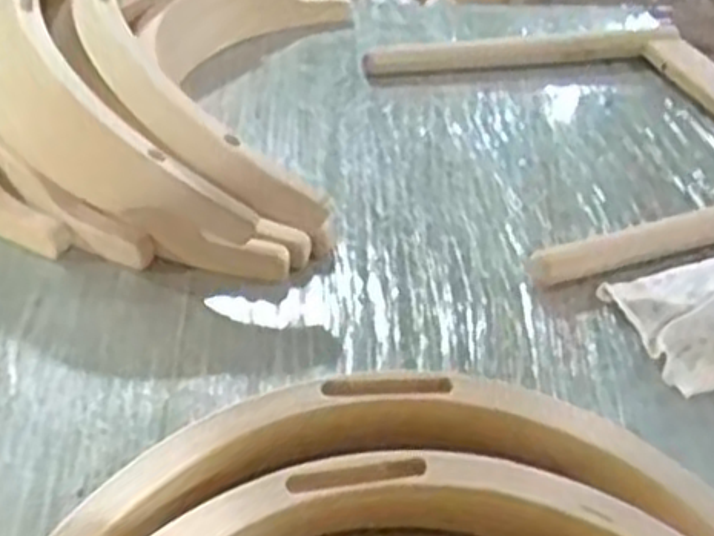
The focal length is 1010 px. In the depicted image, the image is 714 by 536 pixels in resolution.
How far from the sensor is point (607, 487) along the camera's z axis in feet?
2.15

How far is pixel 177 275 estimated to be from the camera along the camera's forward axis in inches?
34.87

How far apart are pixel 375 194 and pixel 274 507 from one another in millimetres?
459

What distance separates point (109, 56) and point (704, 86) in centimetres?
70.7

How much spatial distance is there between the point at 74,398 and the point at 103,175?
7.81 inches

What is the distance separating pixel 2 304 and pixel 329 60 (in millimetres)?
534

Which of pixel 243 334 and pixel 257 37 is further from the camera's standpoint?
pixel 257 37

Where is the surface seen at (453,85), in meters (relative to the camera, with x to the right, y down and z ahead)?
(0.115, -0.217, 1.186)

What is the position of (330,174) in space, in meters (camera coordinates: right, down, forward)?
(-0.027, -0.095, 1.024)

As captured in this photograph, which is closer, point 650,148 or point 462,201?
point 462,201

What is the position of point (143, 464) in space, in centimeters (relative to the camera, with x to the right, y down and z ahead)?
(-13.0, 12.0, 62.4)

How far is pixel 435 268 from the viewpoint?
36.43 inches

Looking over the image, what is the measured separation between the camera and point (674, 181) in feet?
3.48

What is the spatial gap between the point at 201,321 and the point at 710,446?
1.375 ft

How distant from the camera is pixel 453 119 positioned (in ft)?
3.70

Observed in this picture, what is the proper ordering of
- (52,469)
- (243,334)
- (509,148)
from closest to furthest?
1. (52,469)
2. (243,334)
3. (509,148)

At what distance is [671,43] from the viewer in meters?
1.23

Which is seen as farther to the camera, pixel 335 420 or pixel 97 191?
pixel 97 191

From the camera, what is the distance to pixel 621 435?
2.167 feet

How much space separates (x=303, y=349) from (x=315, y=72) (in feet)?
1.54

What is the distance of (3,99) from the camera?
34.58 inches

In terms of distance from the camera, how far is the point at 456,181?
1038mm

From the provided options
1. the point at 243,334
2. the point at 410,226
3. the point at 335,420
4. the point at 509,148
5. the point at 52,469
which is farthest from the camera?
the point at 509,148
